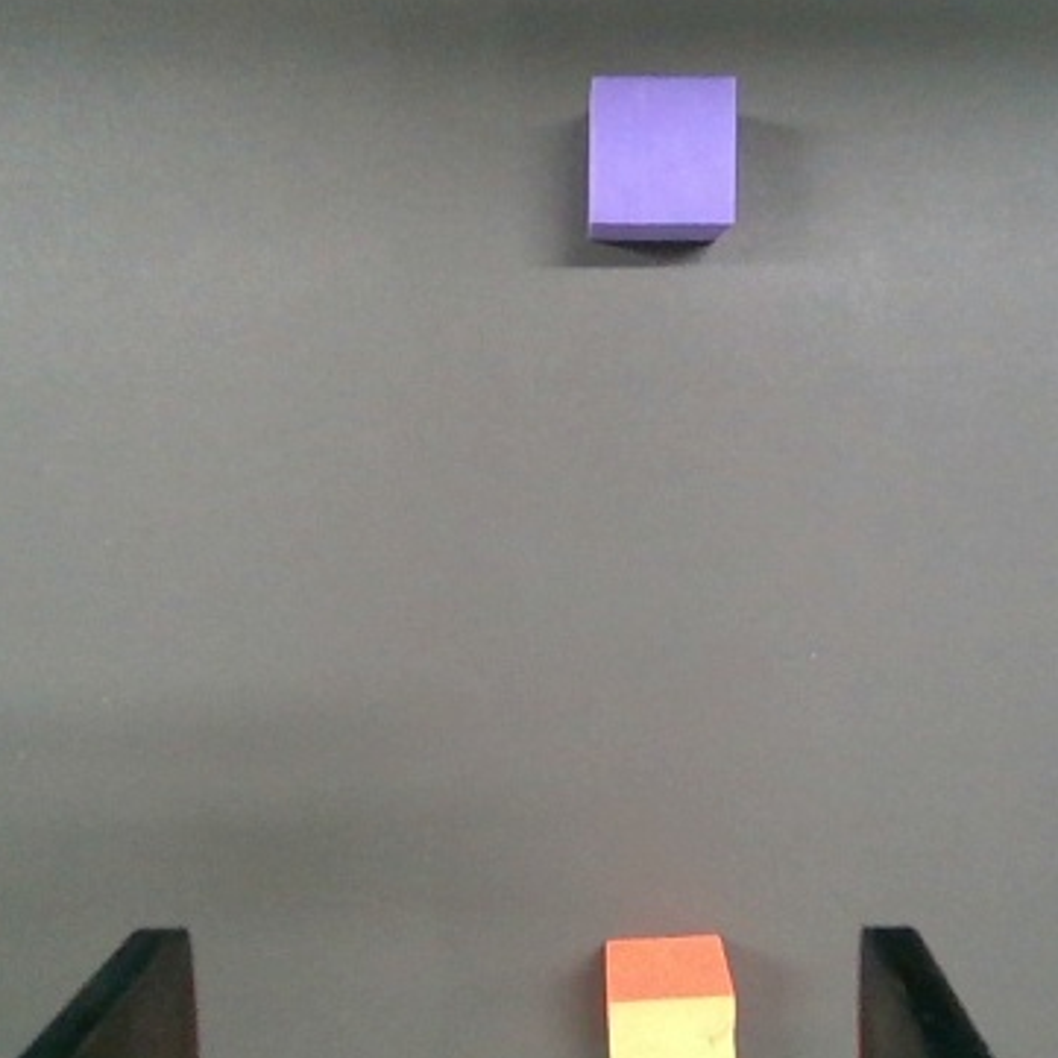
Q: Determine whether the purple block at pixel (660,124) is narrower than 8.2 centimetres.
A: yes
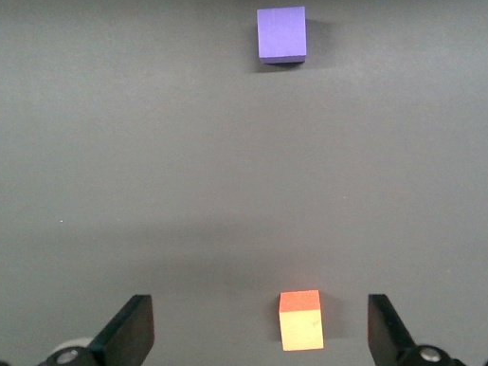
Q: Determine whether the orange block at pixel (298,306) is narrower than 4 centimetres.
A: no
